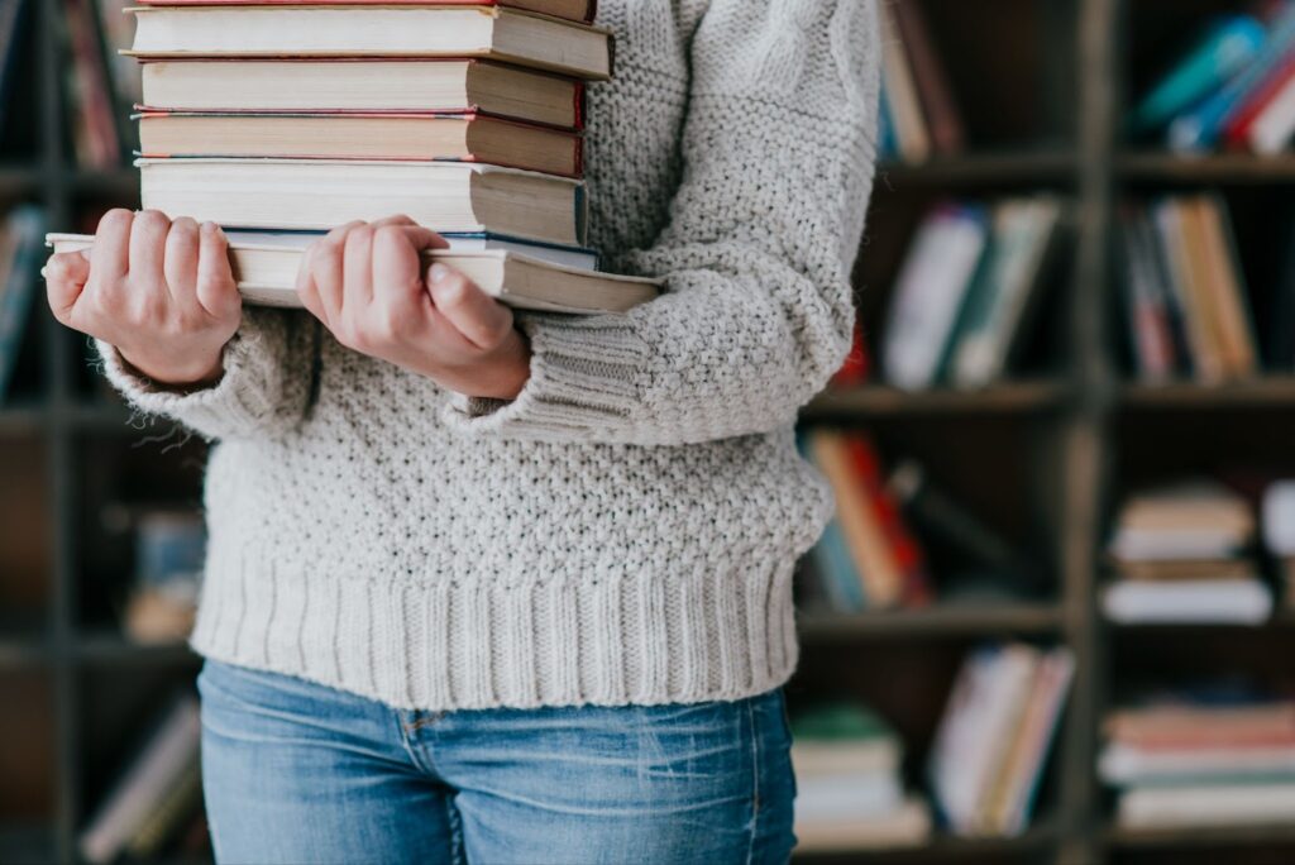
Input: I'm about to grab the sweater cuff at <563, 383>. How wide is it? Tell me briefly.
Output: About 7 centimeters across.
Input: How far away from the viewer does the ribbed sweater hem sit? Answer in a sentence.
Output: It's about 109 centimeters away.
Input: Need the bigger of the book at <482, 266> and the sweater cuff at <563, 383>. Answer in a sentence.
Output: It'd be the book.
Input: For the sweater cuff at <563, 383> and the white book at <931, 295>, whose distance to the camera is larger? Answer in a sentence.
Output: The white book is the farther one.
